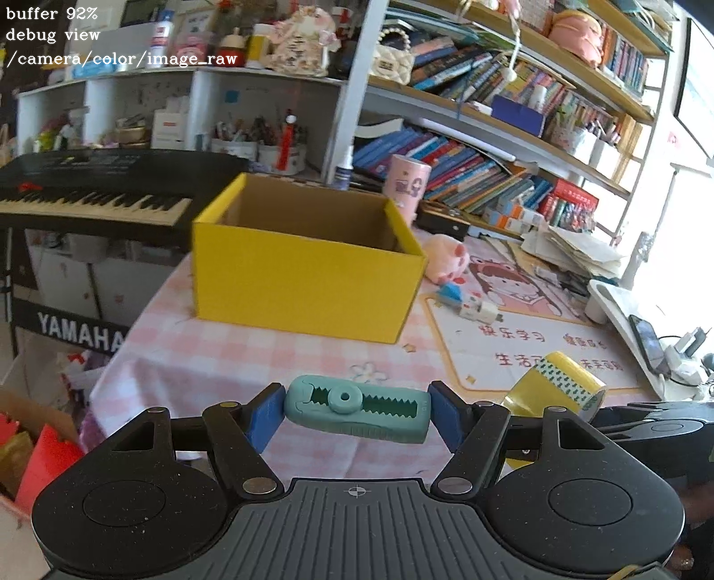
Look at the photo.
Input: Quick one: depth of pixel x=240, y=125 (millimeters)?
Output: 834 mm
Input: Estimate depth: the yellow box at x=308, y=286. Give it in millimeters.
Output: 334 mm
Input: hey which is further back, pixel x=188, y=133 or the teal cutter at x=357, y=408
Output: pixel x=188, y=133
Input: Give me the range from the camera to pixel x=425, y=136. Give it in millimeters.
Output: 785 mm
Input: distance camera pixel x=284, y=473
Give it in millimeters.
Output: 400 mm
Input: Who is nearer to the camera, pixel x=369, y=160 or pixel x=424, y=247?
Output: pixel x=424, y=247
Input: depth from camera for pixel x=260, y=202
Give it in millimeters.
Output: 478 mm
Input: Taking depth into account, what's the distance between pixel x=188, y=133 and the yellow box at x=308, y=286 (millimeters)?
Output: 712 mm
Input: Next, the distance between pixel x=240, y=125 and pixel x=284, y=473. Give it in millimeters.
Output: 910 mm
